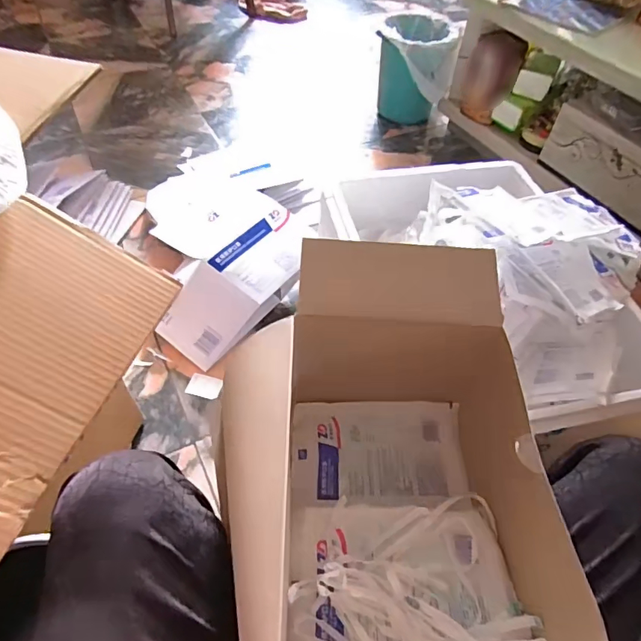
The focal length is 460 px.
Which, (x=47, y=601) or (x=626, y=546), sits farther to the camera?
(x=626, y=546)

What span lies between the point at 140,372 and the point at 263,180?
0.596m

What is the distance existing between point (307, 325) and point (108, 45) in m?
2.021

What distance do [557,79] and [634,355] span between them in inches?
40.11

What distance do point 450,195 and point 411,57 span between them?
0.911 metres

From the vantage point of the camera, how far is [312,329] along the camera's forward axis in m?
0.449

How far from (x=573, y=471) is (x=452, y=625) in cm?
19.0

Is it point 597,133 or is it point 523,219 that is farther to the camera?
point 597,133

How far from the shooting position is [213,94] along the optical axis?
5.500ft

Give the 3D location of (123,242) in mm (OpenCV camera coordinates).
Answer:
(-513, -204, 1213)

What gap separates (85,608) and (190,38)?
214.5 centimetres

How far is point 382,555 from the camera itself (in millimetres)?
396

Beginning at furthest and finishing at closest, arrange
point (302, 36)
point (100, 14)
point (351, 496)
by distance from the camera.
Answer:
point (100, 14), point (302, 36), point (351, 496)

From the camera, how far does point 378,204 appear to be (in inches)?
36.81

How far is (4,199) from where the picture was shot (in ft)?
1.468

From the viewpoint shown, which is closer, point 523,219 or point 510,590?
point 510,590

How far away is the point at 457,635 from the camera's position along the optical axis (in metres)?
0.356

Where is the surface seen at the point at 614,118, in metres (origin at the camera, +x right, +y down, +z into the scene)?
(0.704, -0.483, 1.104)

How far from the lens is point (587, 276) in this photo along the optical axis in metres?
0.698

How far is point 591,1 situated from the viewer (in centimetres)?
121.9

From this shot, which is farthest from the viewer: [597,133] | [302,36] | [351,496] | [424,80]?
[302,36]

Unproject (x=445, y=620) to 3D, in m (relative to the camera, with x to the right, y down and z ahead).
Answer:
(0.100, 0.240, 0.365)

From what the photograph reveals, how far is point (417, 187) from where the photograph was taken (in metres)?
0.916
